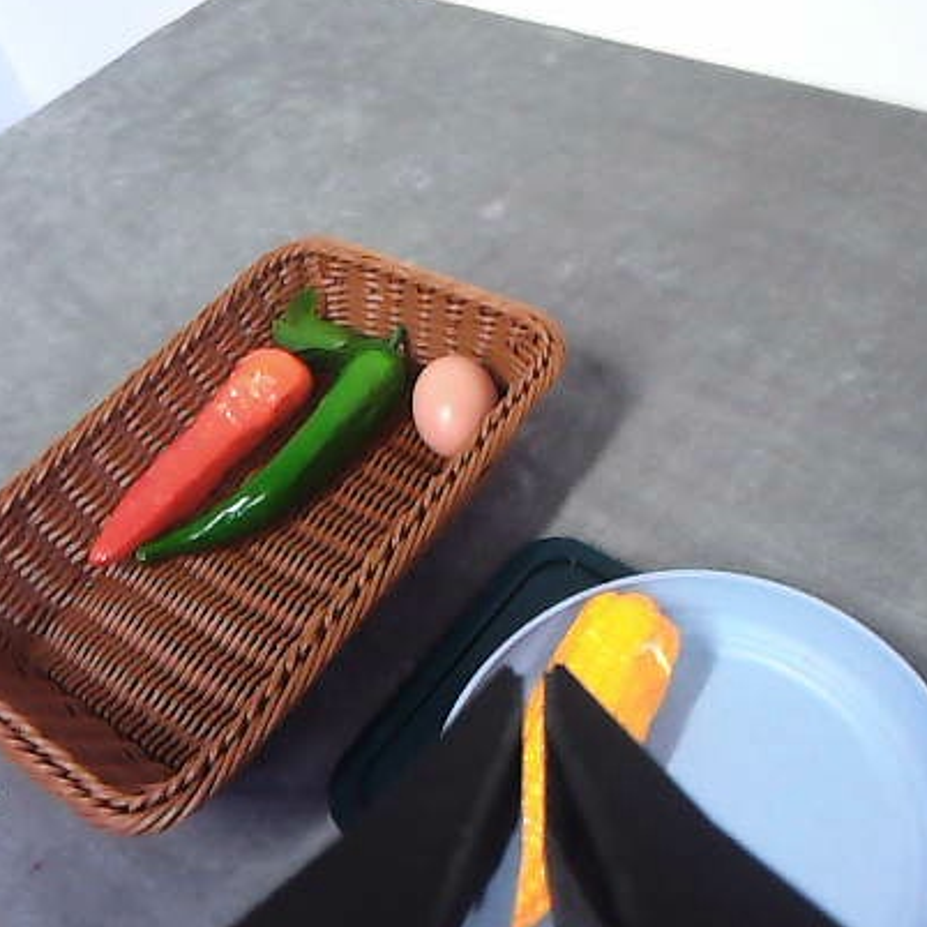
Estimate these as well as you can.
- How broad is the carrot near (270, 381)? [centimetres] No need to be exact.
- 3 centimetres.
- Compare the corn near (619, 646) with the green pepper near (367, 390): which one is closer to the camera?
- The corn.
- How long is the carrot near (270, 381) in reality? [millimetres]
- 139 millimetres.
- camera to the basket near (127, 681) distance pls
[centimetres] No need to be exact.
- 47 centimetres.
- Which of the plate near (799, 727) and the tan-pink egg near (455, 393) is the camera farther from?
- The tan-pink egg.
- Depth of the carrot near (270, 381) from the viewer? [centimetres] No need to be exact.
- 53 centimetres.
